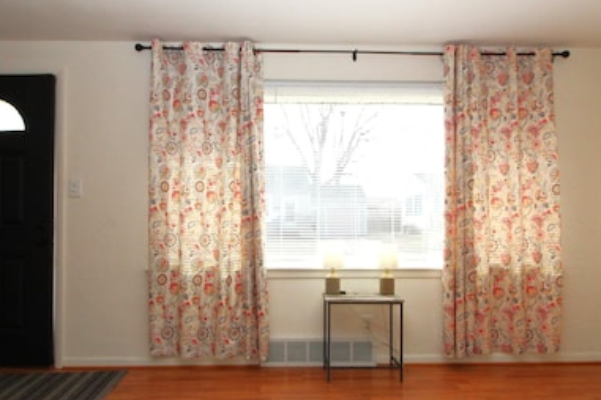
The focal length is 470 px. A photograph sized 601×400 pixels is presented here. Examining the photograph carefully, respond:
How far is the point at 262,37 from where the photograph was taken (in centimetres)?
365

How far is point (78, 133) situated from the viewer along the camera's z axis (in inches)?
145

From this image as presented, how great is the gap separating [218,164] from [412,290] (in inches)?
71.8

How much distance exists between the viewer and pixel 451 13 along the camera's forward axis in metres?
3.26

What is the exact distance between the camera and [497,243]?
3.72 metres

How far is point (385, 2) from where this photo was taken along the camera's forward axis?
3.09 metres

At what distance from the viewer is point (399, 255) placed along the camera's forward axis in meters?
3.80

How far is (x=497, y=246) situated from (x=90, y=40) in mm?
3558

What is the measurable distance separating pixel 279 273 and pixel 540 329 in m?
2.10

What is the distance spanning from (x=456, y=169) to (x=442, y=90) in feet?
2.14

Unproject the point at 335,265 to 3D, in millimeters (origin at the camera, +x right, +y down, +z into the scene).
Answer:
(260, 499, 3537)

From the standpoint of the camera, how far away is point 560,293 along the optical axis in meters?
3.70

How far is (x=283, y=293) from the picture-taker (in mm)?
3692

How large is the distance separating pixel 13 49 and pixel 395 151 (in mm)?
3096

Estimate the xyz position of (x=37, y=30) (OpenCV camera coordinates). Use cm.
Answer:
(-194, -124, 352)

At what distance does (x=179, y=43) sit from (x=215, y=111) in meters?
0.60

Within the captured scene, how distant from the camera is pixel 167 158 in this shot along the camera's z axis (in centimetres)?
362

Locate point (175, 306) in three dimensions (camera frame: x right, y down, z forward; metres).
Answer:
(-0.96, 0.82, 3.57)
